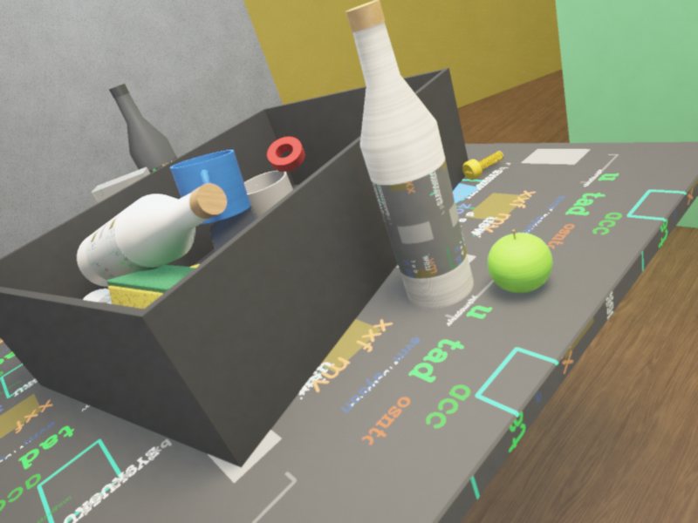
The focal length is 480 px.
<question>i need the depth for the bottle at <408, 173>
(Unit: cm)</question>
<answer>The bottle at <408, 173> sits about 44.6 centimeters away.</answer>
<question>i need the depth for the surface at <192, 478>
(Unit: cm)</question>
<answer>The surface at <192, 478> sits about 42.6 centimeters away.</answer>
<question>i need the depth for the surface at <178, 350>
(Unit: cm)</question>
<answer>The surface at <178, 350> sits about 36.4 centimeters away.</answer>
<question>i need the depth for the bolt at <476, 168>
(Unit: cm)</question>
<answer>The bolt at <476, 168> sits about 75.8 centimeters away.</answer>
